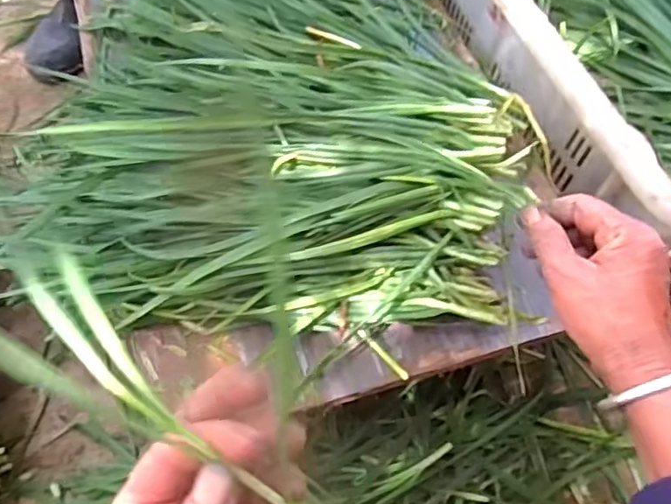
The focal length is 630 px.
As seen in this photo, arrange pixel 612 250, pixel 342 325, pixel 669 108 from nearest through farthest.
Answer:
pixel 612 250, pixel 342 325, pixel 669 108

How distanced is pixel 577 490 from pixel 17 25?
114.2cm

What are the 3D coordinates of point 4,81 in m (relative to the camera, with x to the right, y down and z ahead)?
(-0.565, -0.292, 1.034)

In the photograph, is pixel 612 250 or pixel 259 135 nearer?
pixel 612 250

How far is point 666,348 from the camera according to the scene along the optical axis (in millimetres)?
376

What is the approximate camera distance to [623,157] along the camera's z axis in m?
0.553

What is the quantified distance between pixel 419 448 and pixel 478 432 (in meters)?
0.084

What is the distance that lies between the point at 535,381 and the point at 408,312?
1.191ft

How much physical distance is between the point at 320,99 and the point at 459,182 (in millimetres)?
135

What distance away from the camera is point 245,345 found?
1.734ft

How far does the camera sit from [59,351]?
795 millimetres

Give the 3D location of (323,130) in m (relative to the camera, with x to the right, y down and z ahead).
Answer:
(-0.011, -0.101, 0.513)

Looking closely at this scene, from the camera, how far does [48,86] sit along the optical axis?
1.039 meters

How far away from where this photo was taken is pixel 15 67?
1049 mm

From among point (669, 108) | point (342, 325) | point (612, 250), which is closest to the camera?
point (612, 250)

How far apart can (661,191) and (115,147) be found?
0.478 meters

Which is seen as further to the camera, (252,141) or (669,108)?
(669,108)

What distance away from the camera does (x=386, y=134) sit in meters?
0.493

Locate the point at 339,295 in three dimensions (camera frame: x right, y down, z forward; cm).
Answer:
(0.2, 3.3, 49.9)

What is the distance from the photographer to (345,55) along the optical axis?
1.888 feet

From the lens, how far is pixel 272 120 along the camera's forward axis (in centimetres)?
52.9

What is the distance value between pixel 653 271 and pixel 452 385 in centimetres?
41.1
